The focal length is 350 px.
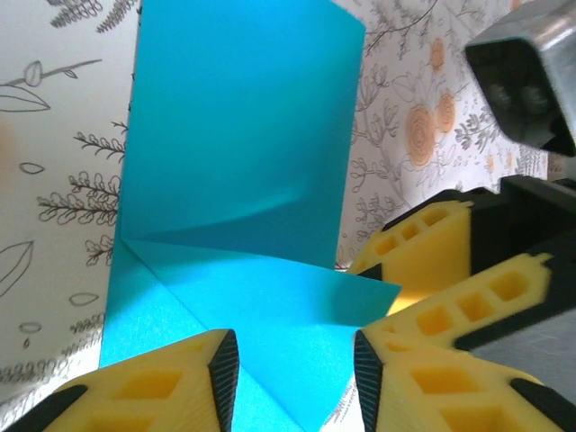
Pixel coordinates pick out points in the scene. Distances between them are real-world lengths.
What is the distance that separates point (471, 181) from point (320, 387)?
0.704 feet

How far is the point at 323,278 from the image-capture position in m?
0.141

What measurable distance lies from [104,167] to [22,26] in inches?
1.44

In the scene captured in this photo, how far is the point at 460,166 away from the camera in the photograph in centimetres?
27.0

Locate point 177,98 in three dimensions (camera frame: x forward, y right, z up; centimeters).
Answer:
(11.0, -3.6, 3.7)

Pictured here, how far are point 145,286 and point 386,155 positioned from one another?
14.3 centimetres

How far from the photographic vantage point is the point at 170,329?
0.116m

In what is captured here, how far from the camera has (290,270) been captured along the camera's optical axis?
0.451 ft

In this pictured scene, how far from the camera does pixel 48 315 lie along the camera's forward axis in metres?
0.091

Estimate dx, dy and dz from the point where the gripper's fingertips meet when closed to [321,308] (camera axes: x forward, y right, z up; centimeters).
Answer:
(5.2, 1.1, -0.4)

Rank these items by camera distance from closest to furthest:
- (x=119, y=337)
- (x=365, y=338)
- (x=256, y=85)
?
(x=365, y=338), (x=119, y=337), (x=256, y=85)

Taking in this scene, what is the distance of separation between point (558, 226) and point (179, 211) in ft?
0.422

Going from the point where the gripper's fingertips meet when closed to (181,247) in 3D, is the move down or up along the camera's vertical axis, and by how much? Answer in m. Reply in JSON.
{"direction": "up", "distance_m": 0.024}

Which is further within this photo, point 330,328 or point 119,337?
point 330,328

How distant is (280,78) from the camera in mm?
138

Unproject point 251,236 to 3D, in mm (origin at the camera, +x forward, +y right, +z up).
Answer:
(136, -15, -8)

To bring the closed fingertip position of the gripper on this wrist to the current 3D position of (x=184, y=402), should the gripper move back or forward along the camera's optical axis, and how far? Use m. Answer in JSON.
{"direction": "back", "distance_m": 0.036}

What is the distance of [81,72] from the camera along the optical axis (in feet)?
0.300

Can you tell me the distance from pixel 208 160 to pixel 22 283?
2.46 inches

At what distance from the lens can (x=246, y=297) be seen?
0.132 meters

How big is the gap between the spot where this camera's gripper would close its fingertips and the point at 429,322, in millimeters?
44

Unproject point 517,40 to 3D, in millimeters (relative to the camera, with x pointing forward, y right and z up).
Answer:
(100, 65, 51)

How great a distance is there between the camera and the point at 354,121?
173 millimetres

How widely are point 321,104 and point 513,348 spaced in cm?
11.5

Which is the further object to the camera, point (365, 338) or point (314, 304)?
point (314, 304)

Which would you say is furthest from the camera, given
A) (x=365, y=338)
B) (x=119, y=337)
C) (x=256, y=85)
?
(x=256, y=85)

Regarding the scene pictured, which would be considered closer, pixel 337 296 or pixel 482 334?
pixel 482 334
